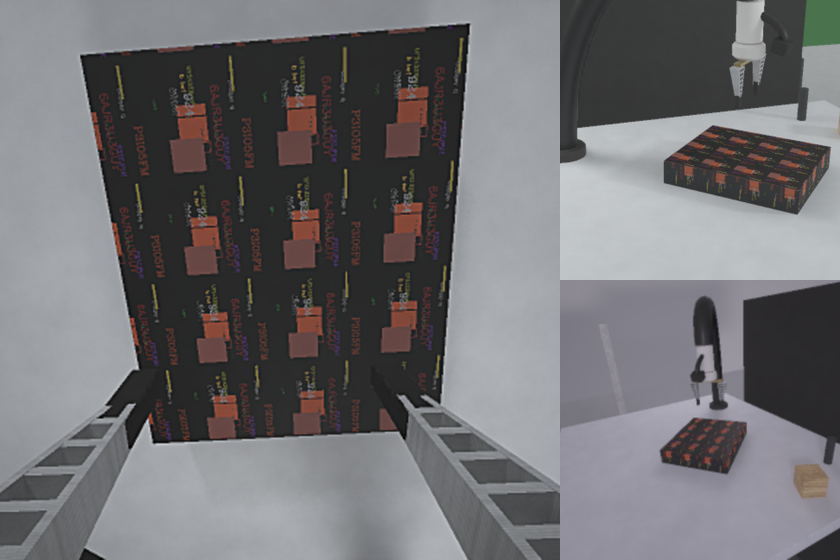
How much more distant than the box near (284,222) is the spot at pixel (246,486)? Measure in millimetres. Return JSON.
Answer: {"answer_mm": 105}
Estimate depth: the spot at pixel (319,105). Measure in millimetres. Return JSON.
Answer: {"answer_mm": 174}
What's the camera's distance to the spot at pixel (508,284)? Measure in millimetres. Return JSON.
Answer: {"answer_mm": 252}
Please report the distance between the lens and the spot at pixel (76,374). Measure in millimetres. Return JSON.
Answer: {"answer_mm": 261}
Which has the lower depth value, the spot at pixel (28,106) or the spot at pixel (370,65)? Return JSON.
Answer: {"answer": "spot at pixel (370,65)"}
